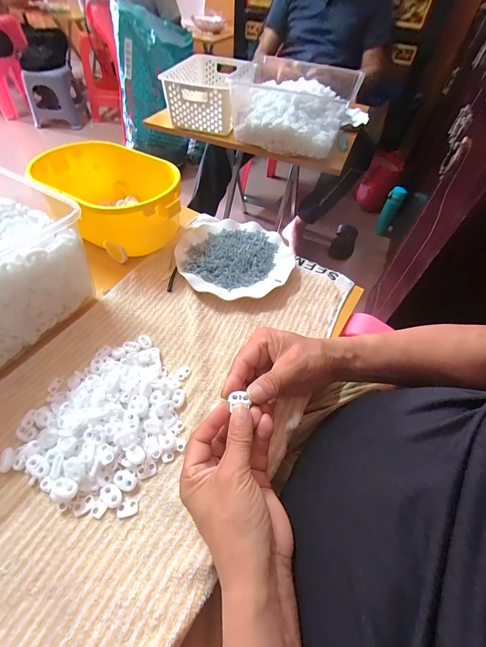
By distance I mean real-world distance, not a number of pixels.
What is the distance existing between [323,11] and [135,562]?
1.736 meters

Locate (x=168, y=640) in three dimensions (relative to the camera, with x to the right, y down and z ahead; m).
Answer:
(-0.057, 0.242, 0.215)

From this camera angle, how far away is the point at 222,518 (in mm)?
203

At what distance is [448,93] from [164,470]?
1.520 meters

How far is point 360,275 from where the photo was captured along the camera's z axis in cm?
140.8

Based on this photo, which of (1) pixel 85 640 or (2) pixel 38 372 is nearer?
(1) pixel 85 640

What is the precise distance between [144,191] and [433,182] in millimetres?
1306

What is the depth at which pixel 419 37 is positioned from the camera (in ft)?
3.940

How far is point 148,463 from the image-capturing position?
0.938ft

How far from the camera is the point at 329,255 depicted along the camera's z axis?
1.389 m

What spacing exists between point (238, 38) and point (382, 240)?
125.6cm

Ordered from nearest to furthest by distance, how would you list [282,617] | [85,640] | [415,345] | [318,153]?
1. [282,617]
2. [85,640]
3. [415,345]
4. [318,153]

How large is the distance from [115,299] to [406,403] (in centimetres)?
38.8

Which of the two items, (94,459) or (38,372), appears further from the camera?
(38,372)

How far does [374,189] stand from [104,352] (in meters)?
1.552

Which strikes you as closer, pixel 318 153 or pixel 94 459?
pixel 94 459

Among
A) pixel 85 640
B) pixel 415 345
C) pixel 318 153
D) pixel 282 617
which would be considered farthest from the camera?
pixel 318 153

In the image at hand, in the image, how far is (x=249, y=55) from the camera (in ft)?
4.979

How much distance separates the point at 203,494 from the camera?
0.224 metres

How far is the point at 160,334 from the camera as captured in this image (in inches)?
15.23

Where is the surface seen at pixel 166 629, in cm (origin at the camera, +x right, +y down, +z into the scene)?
(-5.9, 23.7, 21.9)

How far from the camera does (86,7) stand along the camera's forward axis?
1.361 metres

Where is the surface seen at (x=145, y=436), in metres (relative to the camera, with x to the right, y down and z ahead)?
(-0.104, 0.120, 0.301)
